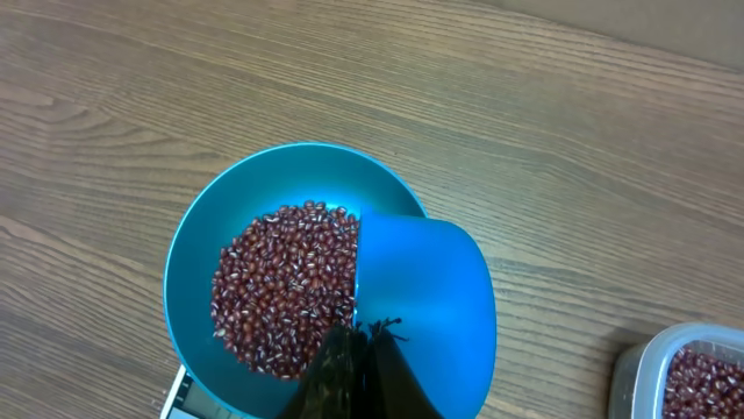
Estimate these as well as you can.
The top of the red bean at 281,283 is 71 mm above the work surface.
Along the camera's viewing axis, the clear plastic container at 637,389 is 234 mm out.
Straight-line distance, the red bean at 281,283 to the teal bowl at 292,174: 78 mm.
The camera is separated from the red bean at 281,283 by 268 mm.
